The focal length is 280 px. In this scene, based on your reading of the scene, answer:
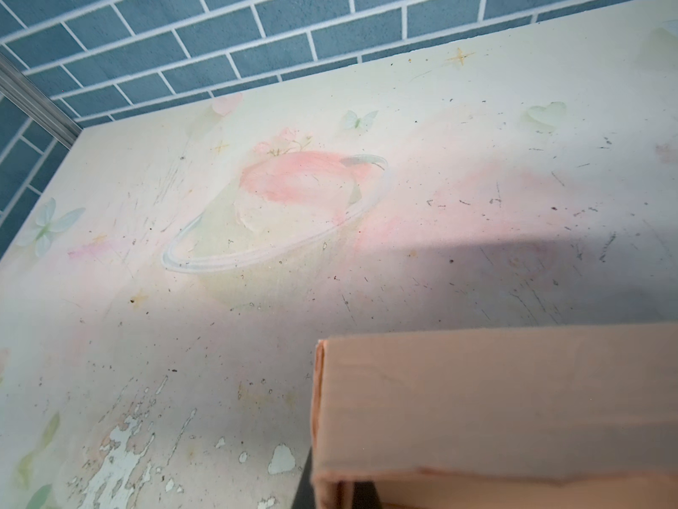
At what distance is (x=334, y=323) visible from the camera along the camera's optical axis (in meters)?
0.244

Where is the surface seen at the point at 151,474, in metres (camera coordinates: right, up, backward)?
(-0.153, -0.167, -0.217)

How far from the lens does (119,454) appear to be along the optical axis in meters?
0.231

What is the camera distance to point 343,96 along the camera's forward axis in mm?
400

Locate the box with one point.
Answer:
[531,397]

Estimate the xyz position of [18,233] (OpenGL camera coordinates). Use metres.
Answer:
(-0.500, 0.031, -0.437)

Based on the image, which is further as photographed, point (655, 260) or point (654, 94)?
point (654, 94)

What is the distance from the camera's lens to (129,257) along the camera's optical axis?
0.348 meters

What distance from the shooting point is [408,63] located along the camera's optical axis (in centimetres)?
39.9

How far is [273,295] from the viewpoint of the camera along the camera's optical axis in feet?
0.893

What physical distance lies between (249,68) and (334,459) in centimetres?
52.2

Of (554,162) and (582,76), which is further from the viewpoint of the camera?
(582,76)

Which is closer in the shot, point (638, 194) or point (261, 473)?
point (261, 473)

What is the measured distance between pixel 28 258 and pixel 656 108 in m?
0.754

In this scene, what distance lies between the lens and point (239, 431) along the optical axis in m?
0.218

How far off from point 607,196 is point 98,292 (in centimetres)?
52.3

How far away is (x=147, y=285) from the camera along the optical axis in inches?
12.52

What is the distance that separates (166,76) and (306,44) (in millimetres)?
238
